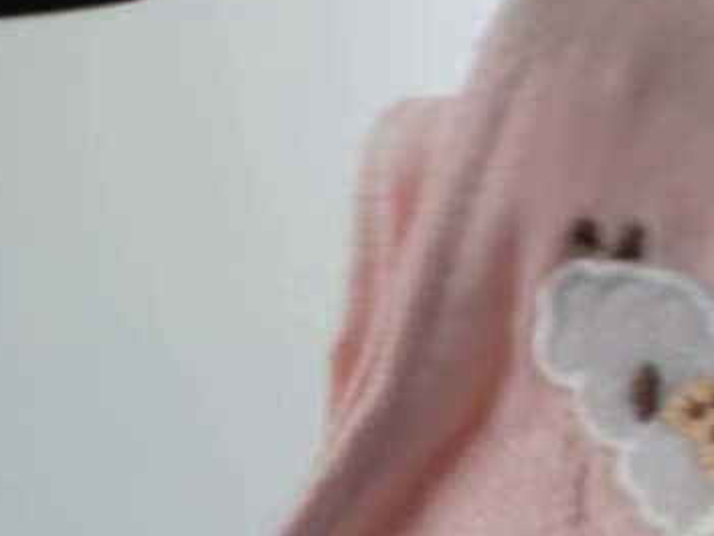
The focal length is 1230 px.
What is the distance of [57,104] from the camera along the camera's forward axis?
0.36 metres

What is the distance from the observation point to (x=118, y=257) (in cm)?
32.3

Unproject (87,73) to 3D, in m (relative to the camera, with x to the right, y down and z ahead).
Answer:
(-0.075, -0.054, 0.342)

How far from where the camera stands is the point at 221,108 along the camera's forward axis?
286mm

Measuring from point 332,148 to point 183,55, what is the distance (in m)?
0.07

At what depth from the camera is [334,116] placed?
252mm

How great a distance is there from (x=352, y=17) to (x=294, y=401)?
0.08m

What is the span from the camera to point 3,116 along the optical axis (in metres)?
0.39

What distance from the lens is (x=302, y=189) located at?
0.26 meters

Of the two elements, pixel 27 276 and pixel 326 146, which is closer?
pixel 326 146

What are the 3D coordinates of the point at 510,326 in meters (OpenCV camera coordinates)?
(0.019, 0.007, 0.158)

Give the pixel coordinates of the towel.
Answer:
[640, 411]

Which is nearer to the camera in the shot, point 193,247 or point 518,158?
point 518,158

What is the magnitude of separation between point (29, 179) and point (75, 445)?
8.6cm

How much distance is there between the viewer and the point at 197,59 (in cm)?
29.6

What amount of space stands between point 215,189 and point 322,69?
4.6 centimetres

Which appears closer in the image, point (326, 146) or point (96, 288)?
point (326, 146)

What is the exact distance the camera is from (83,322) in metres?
0.34
